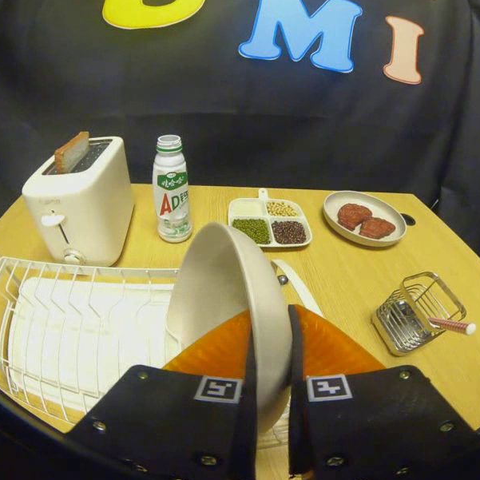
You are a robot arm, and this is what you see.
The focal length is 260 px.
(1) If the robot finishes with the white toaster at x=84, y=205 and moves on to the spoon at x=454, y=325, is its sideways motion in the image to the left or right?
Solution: Right.
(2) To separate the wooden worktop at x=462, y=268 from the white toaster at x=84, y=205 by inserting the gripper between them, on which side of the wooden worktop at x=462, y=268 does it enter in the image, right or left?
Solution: Left.
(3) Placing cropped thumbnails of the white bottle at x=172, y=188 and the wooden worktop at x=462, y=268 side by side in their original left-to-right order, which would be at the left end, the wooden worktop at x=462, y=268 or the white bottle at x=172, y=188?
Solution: The white bottle.
